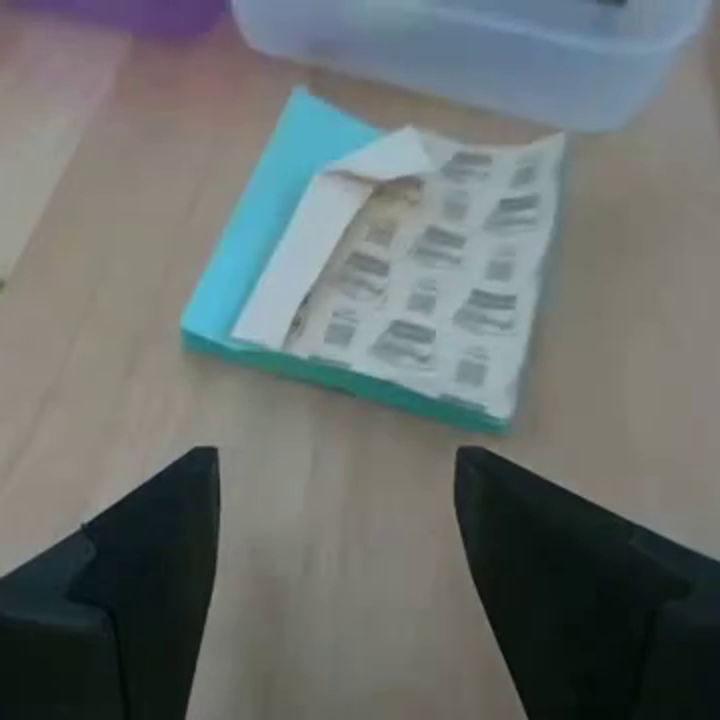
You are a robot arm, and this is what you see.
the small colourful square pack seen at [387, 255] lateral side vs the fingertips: right
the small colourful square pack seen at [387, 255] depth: 158 mm
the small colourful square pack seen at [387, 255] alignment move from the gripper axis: 15 mm right, 27 mm up
